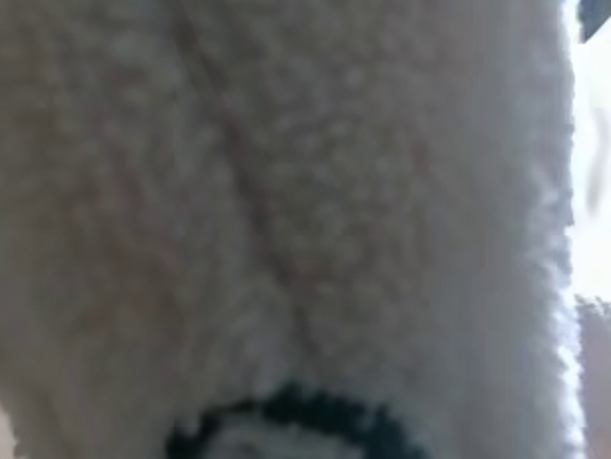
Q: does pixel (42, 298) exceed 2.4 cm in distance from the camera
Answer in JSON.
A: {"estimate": true}
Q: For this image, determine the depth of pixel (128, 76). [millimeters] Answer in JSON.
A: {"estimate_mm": 55}
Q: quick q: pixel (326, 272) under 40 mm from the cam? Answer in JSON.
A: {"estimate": false}
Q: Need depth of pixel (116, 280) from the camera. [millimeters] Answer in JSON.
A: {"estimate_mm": 59}
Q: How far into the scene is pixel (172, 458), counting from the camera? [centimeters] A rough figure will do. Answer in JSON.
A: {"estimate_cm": 6}
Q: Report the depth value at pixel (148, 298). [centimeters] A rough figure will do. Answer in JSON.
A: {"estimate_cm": 6}
